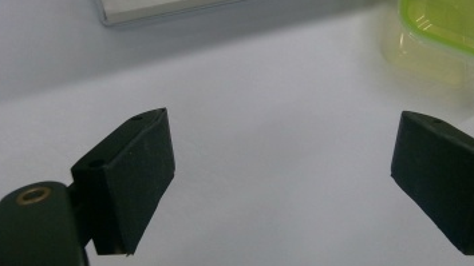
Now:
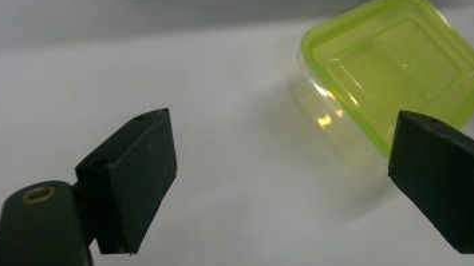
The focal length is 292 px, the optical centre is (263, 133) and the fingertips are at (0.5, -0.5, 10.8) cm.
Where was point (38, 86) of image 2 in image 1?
[38, 126]
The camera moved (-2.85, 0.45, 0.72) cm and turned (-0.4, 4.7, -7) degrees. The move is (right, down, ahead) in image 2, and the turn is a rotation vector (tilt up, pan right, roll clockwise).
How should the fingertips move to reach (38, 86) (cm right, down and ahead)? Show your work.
In image 1: (38, 126)
Lens distortion: small
With the camera's turn undone = (38, 126) rotated by (0.4, -4.7, 7) degrees = (0, 93)
Parallax in x = 0 - 38 = -38 px
Pixels from centre = 0 - 263 = -263 px
Depth = (focal length * move right - pixels from centre * move ahead) / parallax = (292 * (-2.85) - (-263) * 0.72) / (-38) = (-832.2 - (-189.36)) / (-38) = -642.84 / (-38) = 16.9 cm
Right of the camera ~ -13.2 cm
Down from the camera ~ -2.8 cm
Offset = (right, down, depth) - fingertips = (-13.2, -2.8, 16.9) - (0.5, -0.5, 10.8) = (-13.7, -2.3, 6.1) cm
Between the fingers? no
